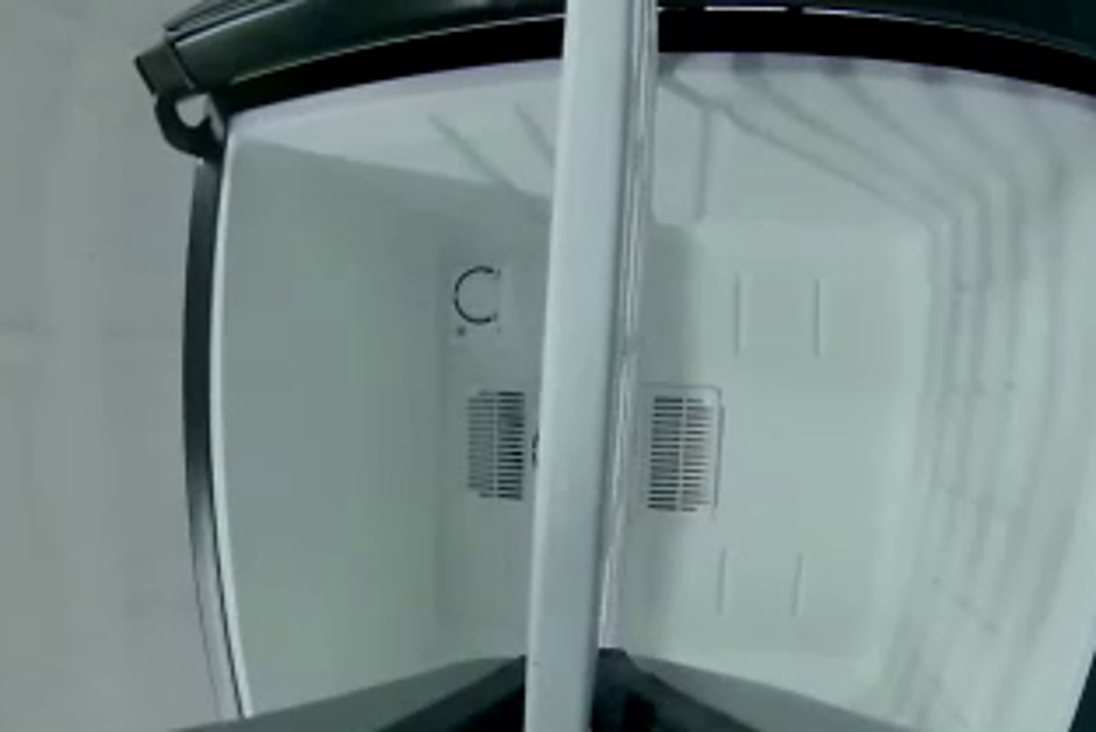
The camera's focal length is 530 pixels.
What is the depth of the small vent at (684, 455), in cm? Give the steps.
True size ≈ 9.1 cm
Opposite edges: (684, 390), (684, 513)
Size in pixels = 513 − 390 = 123 px
Distance = focal length × true size ÷ size in pixels = 530 × 9.1 ÷ 123 = 39.2 cm
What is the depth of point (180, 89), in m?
0.19
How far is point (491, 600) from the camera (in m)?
0.41
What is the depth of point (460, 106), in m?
0.21
